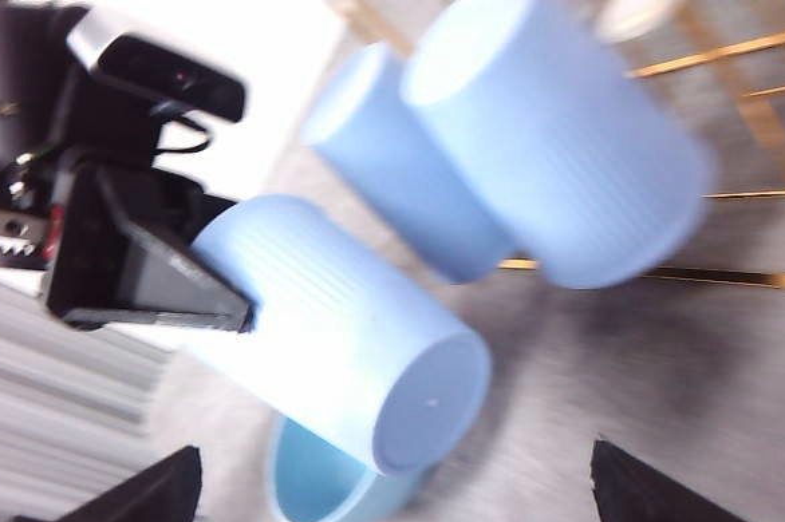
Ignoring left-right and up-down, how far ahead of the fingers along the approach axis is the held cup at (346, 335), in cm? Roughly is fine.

9cm

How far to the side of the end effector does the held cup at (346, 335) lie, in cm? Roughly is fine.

2cm left

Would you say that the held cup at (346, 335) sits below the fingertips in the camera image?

no

